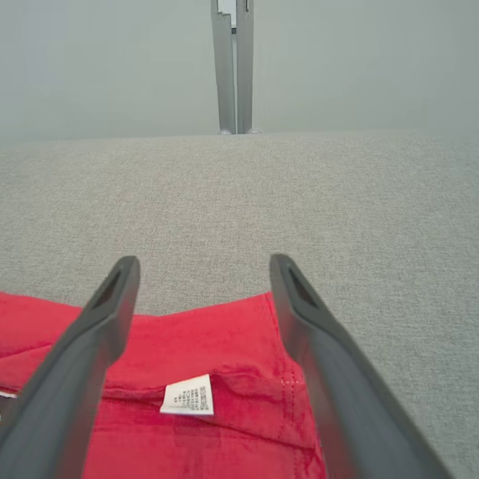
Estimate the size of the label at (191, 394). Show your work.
Physical span ≈ 2.6 cm
Endpoints: (164, 394), (212, 394)
Span in pixels = 212 - 164 = 48 px
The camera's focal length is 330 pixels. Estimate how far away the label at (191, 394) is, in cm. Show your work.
Depth = focal length · physical span / span in pixels = 330 · 2.6 / 48 = 17.9 cm
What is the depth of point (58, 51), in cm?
69.7
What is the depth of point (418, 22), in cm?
57.2
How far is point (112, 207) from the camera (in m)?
0.347
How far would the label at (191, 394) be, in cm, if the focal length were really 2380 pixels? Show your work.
Depth = focal length · physical span / span in pixels = 2380 · 2.6 / 48 = 128.9 cm
